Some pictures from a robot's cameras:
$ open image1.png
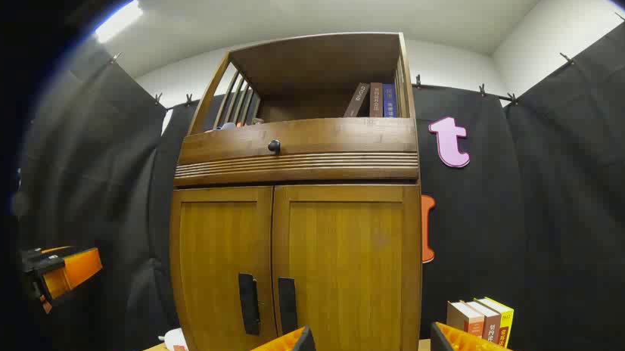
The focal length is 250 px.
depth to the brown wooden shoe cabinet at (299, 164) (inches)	20.1
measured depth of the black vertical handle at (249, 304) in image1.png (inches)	16.0
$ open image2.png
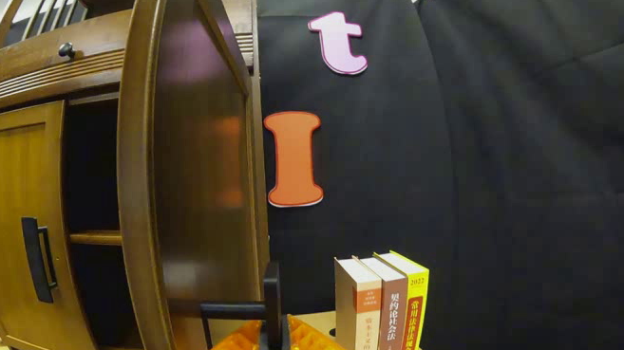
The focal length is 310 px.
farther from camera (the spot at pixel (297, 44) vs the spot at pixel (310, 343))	spot at pixel (297, 44)
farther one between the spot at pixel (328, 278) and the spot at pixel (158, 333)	spot at pixel (328, 278)
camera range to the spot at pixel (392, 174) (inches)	38.0
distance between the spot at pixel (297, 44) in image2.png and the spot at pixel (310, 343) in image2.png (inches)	40.7
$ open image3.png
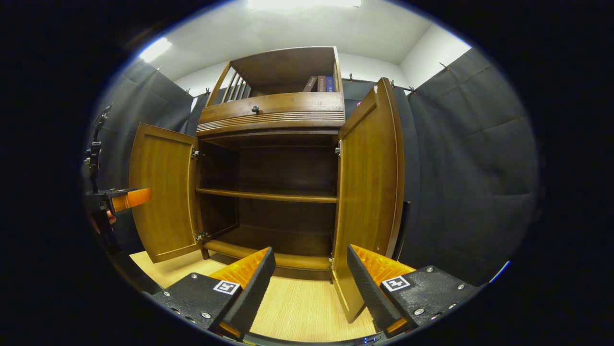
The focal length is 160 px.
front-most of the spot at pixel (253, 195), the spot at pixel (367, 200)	spot at pixel (367, 200)
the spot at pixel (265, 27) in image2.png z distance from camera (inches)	36.9
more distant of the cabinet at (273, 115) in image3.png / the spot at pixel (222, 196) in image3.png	spot at pixel (222, 196) in image3.png
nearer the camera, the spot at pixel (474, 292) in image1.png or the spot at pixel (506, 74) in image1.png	spot at pixel (474, 292) in image1.png
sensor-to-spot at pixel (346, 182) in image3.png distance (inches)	15.4
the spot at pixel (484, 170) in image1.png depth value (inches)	35.8
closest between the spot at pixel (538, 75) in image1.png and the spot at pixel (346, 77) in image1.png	spot at pixel (346, 77) in image1.png
